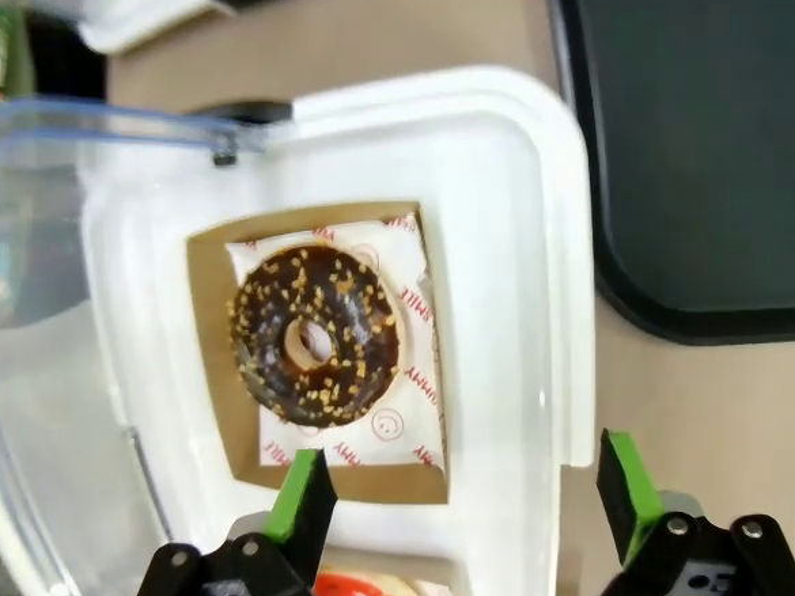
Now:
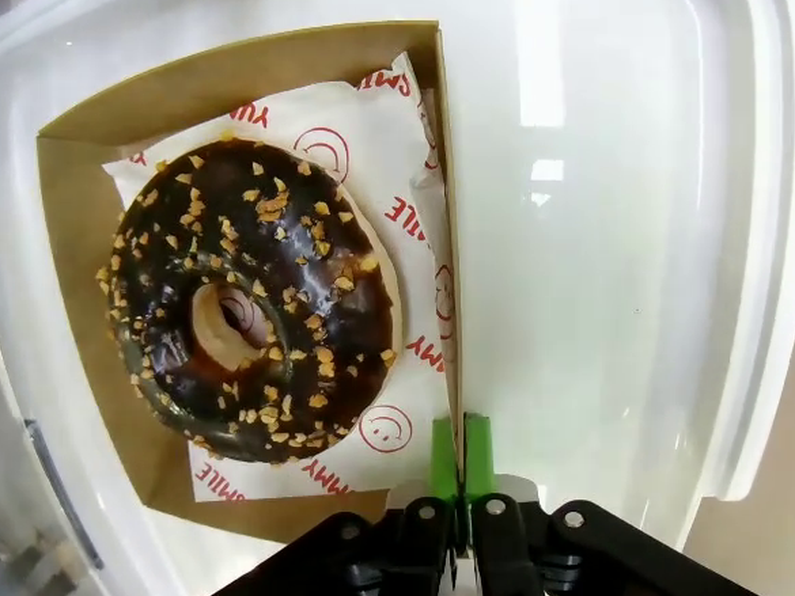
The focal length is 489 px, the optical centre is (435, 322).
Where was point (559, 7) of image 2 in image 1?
[437, 167]
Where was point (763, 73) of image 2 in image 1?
[549, 191]
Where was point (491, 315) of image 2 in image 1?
[415, 349]
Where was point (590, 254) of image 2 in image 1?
[468, 310]
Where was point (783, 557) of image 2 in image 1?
hidden
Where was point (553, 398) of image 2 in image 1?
[459, 399]
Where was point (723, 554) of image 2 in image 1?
hidden
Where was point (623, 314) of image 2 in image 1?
[493, 345]
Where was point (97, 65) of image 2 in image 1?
[184, 201]
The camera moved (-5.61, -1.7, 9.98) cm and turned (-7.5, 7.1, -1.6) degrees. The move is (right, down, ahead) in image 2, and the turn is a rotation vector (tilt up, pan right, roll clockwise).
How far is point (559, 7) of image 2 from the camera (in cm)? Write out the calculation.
Match in image 1: (437, 167)
Lens distortion: too large to triangulate
Depth ≈ 10.9 cm
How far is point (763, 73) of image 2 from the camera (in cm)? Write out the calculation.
Match in image 1: (549, 191)
Lens distortion: too large to triangulate
Depth ≈ 9.2 cm
